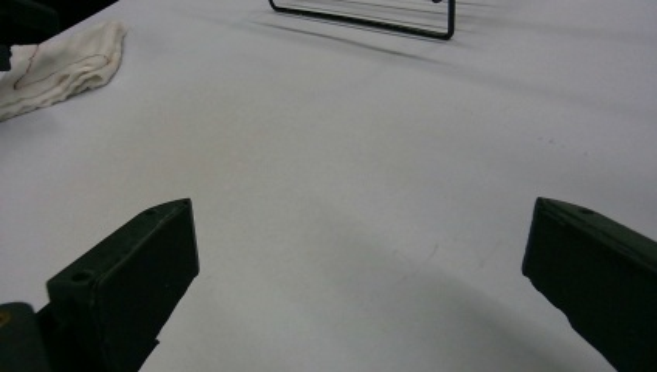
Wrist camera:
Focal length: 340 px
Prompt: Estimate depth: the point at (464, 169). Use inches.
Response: around 6.5 in

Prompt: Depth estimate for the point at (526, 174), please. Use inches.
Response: around 6.1 in

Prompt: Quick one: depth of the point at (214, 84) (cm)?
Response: around 28.3 cm

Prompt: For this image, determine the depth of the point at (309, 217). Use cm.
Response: around 17.1 cm

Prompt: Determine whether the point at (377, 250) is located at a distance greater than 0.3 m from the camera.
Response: nope

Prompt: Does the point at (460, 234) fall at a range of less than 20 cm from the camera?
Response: yep

